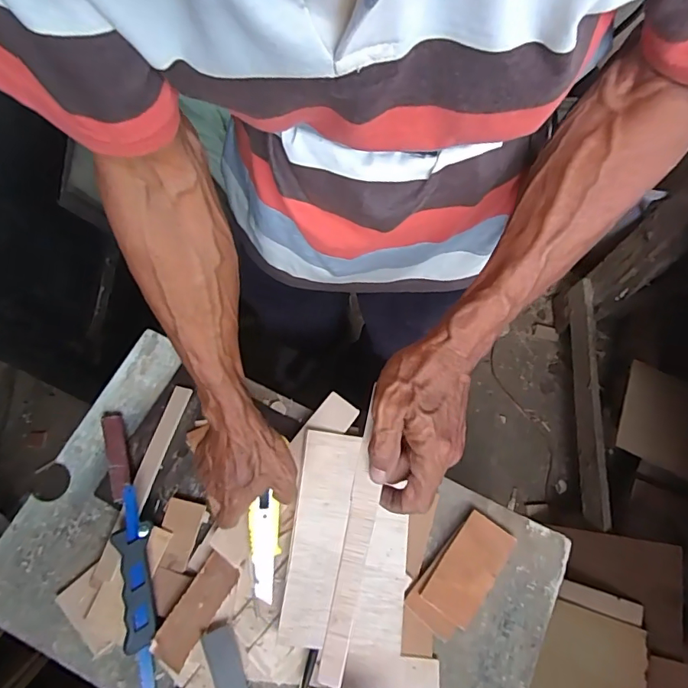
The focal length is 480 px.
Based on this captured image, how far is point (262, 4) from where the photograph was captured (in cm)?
18.5

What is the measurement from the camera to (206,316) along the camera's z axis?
36.8 centimetres

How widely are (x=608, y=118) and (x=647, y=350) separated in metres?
1.10

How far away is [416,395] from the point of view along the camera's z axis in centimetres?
32.2

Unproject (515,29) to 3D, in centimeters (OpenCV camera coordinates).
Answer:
(7.3, -13.3, 20.1)

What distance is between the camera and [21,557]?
0.51 metres

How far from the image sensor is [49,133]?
72.9cm

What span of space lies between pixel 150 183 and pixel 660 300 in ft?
4.24

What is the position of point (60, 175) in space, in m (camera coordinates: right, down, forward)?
(-0.451, -0.268, 0.756)

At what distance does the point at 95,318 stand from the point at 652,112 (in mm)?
914

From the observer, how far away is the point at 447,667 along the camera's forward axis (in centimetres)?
49.5

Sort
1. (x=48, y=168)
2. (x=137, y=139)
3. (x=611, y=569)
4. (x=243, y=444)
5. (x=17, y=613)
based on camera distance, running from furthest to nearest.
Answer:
(x=611, y=569) → (x=48, y=168) → (x=17, y=613) → (x=243, y=444) → (x=137, y=139)

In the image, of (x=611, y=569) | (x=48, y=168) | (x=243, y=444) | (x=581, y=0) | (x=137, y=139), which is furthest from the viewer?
(x=611, y=569)

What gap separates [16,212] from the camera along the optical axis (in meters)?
0.68

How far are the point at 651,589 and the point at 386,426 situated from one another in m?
0.81

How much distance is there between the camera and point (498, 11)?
192 millimetres

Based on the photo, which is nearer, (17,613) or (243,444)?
(243,444)

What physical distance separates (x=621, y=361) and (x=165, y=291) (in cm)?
125.1

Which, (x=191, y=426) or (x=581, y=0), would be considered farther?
(x=191, y=426)

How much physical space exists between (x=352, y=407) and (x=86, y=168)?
1.925 feet

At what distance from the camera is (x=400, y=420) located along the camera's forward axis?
326 mm

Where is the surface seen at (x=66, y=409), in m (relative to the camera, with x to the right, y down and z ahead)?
(-0.662, 0.156, 1.137)

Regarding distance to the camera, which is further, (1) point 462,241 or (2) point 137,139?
(1) point 462,241
